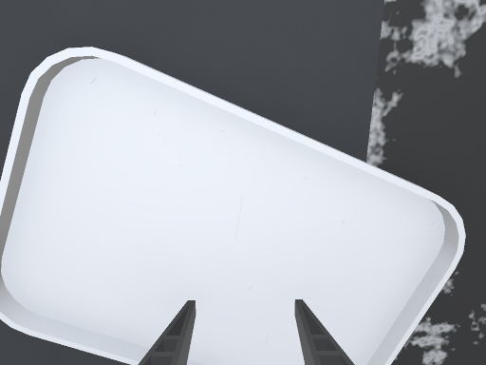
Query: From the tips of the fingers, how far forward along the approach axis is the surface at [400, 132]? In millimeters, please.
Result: 11 mm
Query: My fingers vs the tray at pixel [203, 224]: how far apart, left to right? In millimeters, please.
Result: left by 17 mm
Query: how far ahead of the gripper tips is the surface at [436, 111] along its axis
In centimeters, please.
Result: 1.2 cm
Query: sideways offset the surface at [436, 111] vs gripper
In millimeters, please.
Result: right by 74 mm
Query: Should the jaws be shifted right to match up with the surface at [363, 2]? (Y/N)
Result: Y
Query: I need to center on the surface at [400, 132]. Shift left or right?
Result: right
